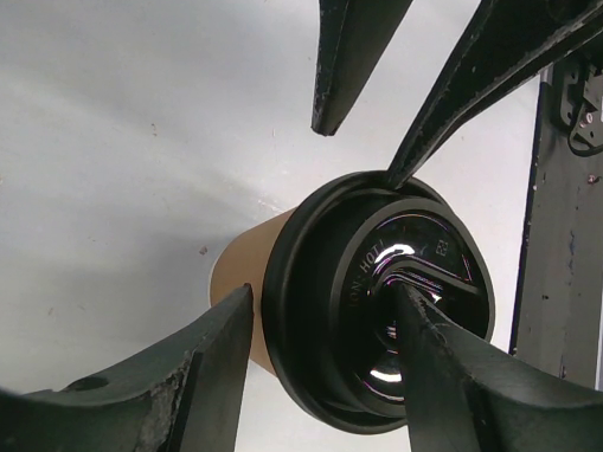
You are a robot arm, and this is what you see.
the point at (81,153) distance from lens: 197 mm
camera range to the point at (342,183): 148 mm
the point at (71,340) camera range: 188 mm
